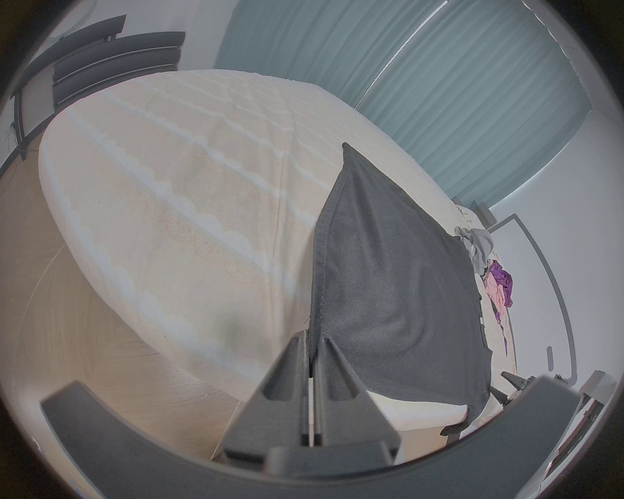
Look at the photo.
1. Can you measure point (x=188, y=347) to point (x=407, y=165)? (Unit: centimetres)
92.4 cm
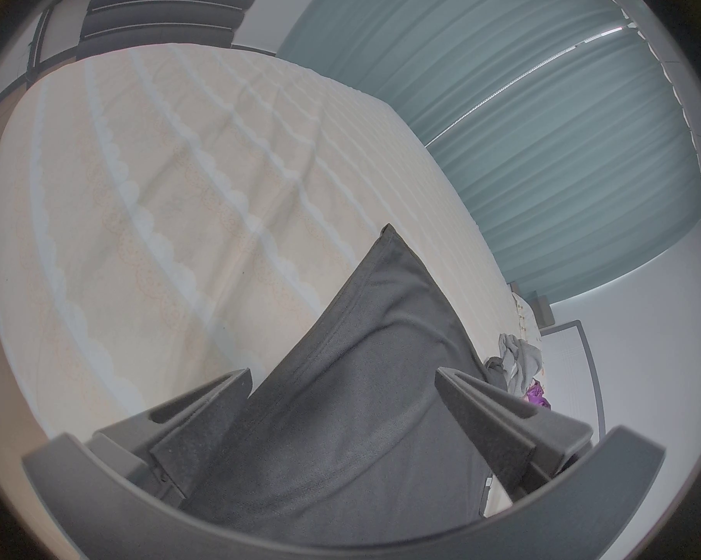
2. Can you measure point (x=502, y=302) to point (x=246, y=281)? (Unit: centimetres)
103.2 cm
